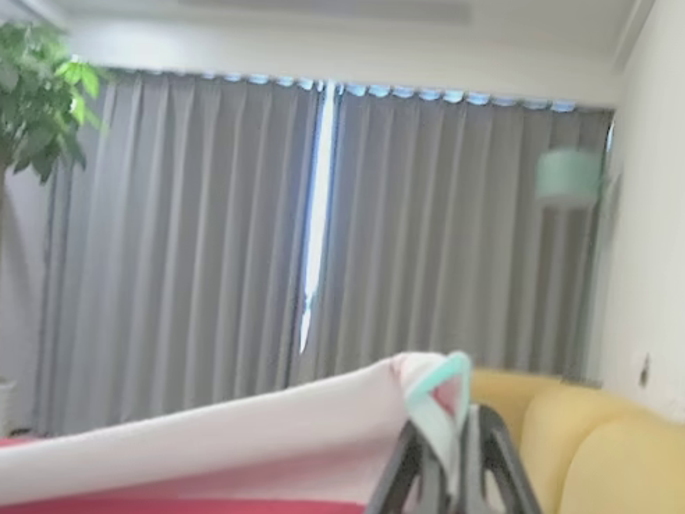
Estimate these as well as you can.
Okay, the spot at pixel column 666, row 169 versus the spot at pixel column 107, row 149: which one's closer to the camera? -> spot at pixel column 666, row 169
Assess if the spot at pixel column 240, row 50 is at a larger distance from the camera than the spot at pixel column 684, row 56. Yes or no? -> Yes.
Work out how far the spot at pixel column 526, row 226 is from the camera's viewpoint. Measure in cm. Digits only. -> 353
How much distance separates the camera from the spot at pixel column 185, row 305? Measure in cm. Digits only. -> 383
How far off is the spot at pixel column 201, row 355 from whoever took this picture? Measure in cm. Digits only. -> 377
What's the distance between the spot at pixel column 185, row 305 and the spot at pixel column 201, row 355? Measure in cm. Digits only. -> 28
